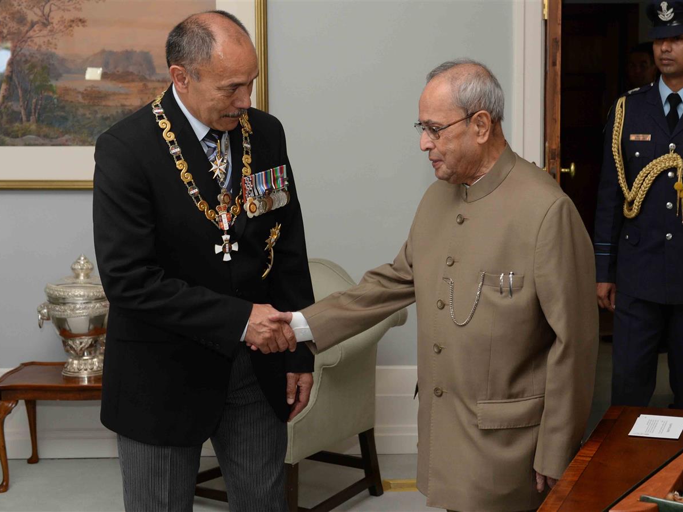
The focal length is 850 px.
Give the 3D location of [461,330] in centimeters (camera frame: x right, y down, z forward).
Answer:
(27, 17, 191)

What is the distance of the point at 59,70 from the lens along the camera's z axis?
12.7 ft

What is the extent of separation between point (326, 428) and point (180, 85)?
1.69 metres

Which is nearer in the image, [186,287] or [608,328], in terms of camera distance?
[186,287]

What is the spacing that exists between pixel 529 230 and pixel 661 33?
5.90 ft

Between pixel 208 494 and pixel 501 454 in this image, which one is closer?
pixel 501 454

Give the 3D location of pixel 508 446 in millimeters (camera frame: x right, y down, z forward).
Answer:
(368, 421, 1883)

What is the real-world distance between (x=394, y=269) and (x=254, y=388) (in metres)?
0.47

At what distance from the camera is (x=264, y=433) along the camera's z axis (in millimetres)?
2076

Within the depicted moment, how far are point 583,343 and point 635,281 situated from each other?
1.59 meters

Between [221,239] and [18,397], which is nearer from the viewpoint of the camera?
[221,239]

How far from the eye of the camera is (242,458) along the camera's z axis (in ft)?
6.79

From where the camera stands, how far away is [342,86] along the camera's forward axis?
3.95 meters

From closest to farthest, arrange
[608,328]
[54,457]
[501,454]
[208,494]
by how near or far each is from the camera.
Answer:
[501,454]
[208,494]
[54,457]
[608,328]

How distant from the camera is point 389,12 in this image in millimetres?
3910

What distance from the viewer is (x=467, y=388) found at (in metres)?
1.91

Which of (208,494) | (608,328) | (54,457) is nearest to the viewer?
(208,494)

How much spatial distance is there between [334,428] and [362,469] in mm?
436

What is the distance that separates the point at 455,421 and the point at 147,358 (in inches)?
28.3

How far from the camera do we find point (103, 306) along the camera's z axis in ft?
12.1

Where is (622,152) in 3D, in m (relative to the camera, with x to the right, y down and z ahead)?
(1.11, -0.41, 3.38)

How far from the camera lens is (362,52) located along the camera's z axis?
12.9 ft

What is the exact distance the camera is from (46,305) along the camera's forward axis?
3707 mm
